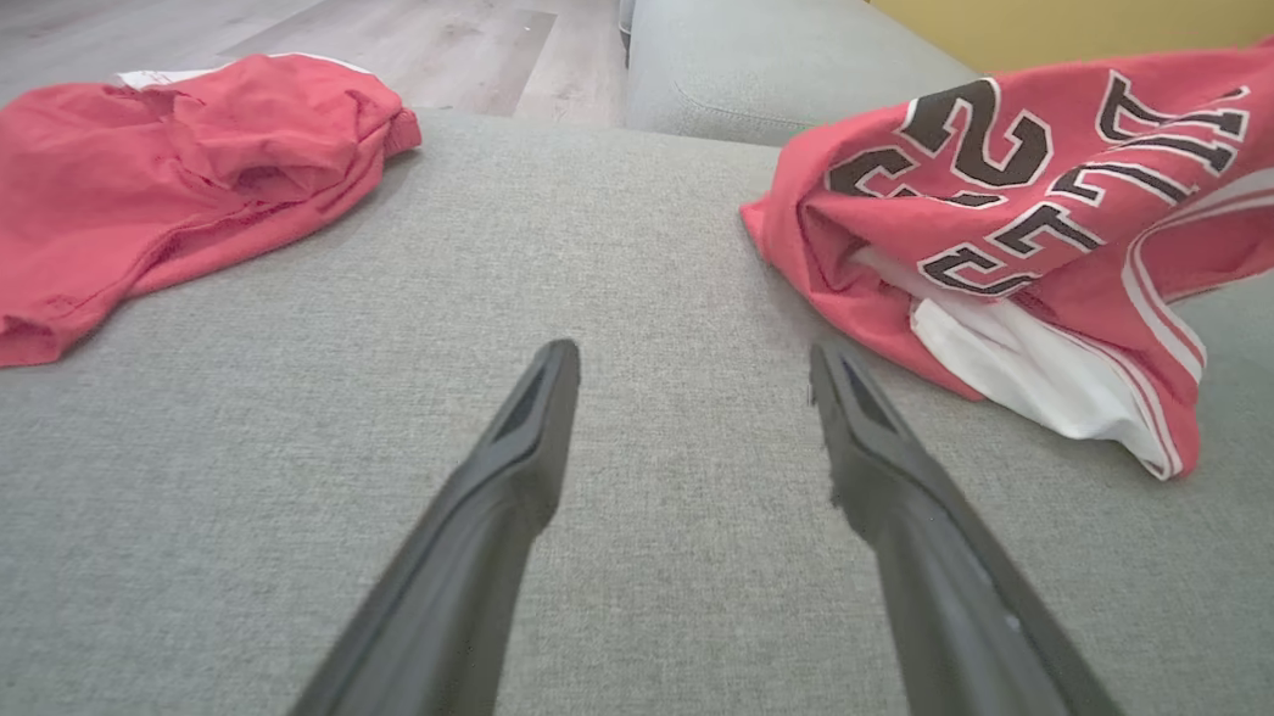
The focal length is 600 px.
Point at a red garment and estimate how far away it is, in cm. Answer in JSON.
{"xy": [1078, 190], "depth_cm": 23.4}
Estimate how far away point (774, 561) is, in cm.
19.2
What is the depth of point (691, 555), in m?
0.189
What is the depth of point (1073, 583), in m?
0.203
